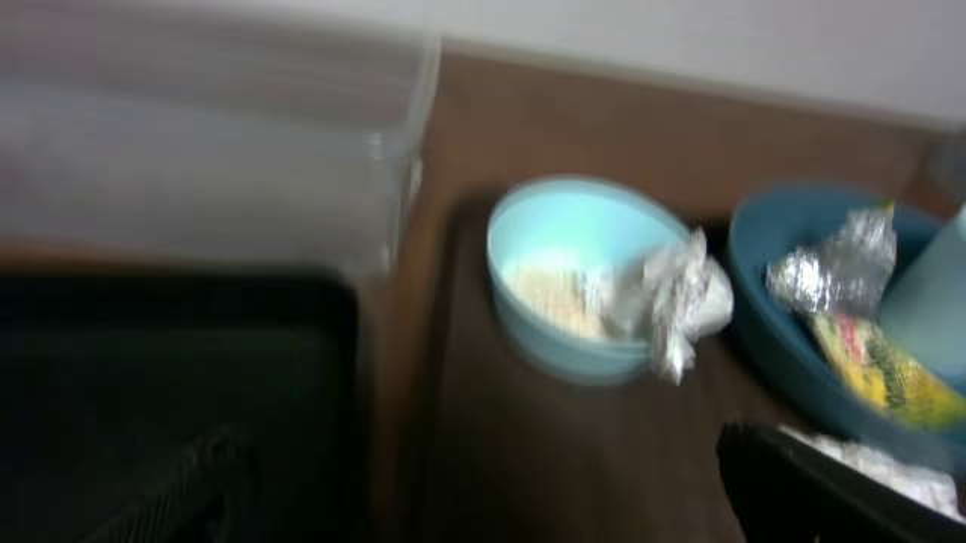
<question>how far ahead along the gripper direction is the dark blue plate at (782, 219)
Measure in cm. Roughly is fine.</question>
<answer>26 cm.</answer>
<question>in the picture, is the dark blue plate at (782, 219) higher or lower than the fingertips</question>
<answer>Higher.</answer>
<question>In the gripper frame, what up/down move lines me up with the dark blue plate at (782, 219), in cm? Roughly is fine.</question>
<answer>5 cm down.</answer>
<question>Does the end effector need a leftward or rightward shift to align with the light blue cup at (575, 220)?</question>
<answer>Right.</answer>
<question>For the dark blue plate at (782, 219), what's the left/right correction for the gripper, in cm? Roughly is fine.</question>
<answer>21 cm right.</answer>
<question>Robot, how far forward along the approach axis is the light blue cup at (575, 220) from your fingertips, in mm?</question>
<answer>227 mm.</answer>
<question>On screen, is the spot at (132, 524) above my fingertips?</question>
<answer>No.</answer>
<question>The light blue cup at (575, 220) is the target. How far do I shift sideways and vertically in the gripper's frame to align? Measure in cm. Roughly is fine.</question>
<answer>6 cm right, 4 cm down.</answer>
